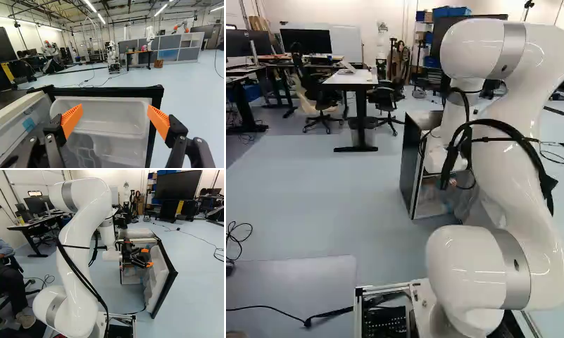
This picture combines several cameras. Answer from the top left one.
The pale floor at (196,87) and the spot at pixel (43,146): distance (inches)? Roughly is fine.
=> 102
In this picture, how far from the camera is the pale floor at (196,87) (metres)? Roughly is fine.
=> 1.85
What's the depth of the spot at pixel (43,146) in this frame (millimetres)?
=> 99
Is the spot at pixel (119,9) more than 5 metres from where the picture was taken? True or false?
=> true
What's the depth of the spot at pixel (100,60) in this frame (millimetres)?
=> 6253
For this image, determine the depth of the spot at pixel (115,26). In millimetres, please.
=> 6887
